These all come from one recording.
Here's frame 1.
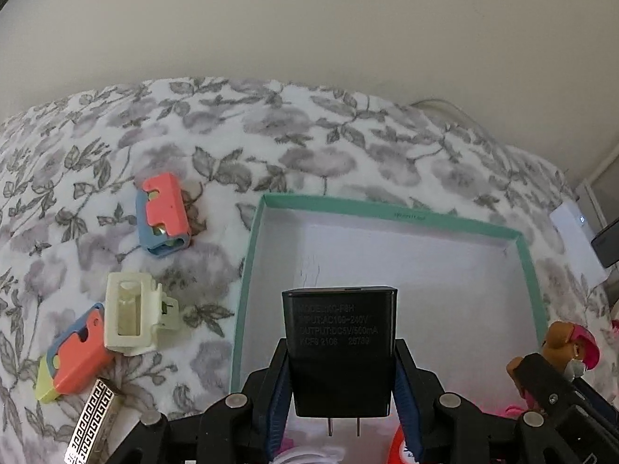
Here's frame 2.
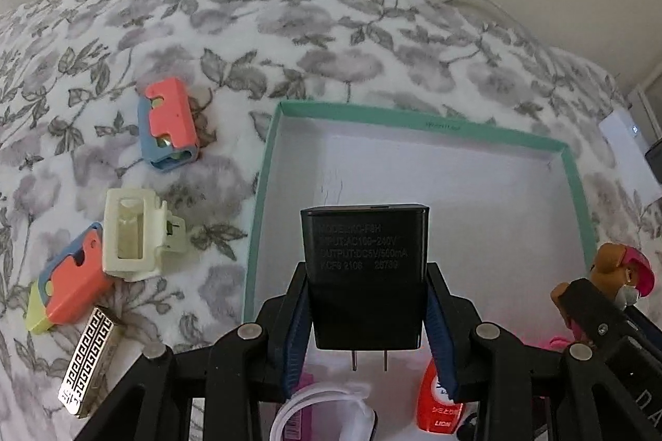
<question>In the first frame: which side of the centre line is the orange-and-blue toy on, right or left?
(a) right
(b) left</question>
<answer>b</answer>
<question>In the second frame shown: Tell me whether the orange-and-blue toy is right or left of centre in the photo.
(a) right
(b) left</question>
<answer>b</answer>
